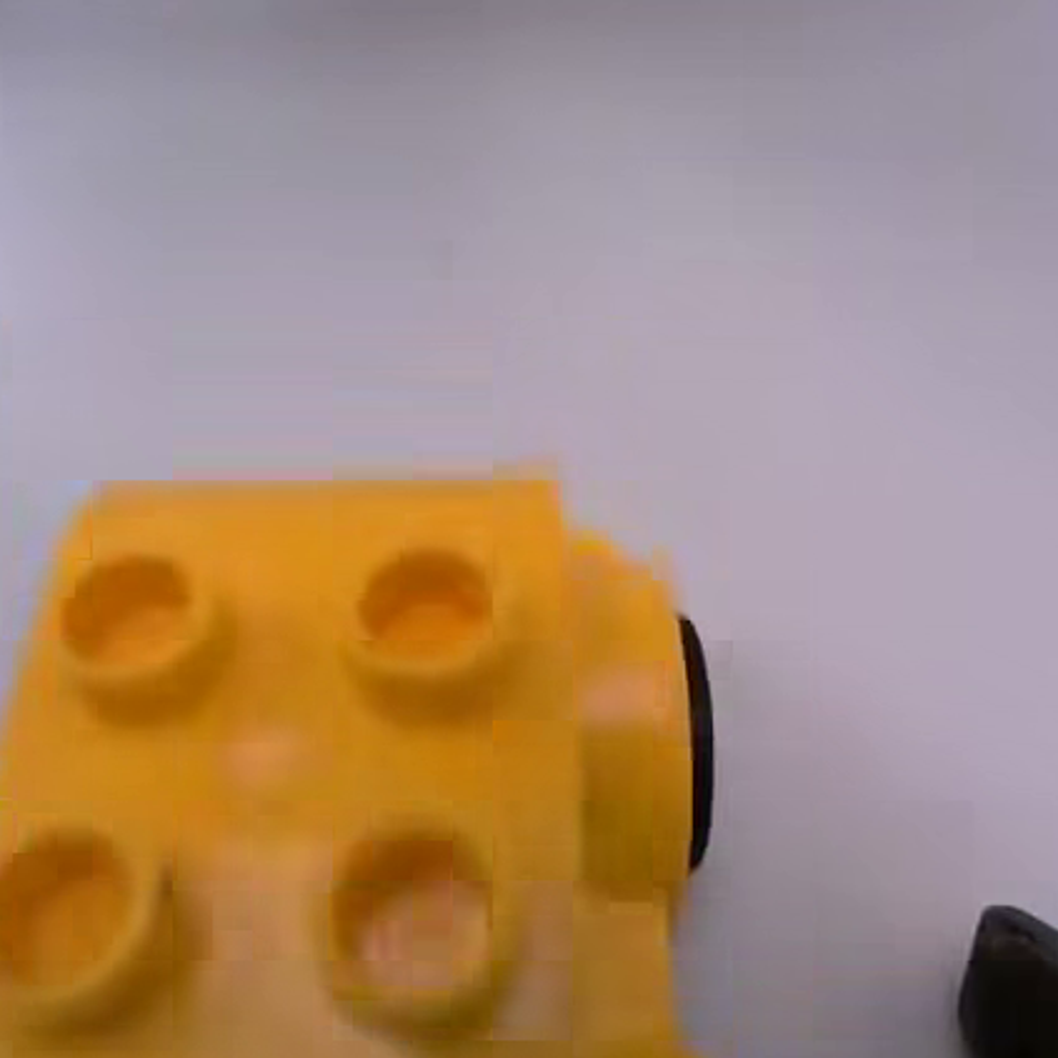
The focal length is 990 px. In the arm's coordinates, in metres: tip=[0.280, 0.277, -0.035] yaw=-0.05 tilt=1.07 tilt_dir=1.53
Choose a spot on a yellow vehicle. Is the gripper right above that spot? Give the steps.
Yellow vehicle: pixel (338, 831)
Where the gripper would land: (503, 971)
Offset right in the picture ≈ -0.009 m
Offset up in the picture ≈ -0.004 m
Picture right, in the arm's axes = (cos(yaw), sin(yaw)) = (cos(-0.05), sin(-0.05)) = (0.999, -0.050)
Picture up, in the arm's axes = (-sin(yaw), cos(yaw)) = (0.050, 0.999)
Move = offset right × picture right + offset up × picture up = -0.009 × (0.999, -0.050) + (-0.004) × (0.050, 0.999) = (-0.009, -0.004) m
New position = tip + move = (0.280, 0.277) + (-0.009, -0.004) = (0.271, 0.273) m
Distance to move = √((-0.009)² + (-0.004)²) = 0.010 m
Lined up (within 0.02 m)? 0.010 < 0.02, so yes
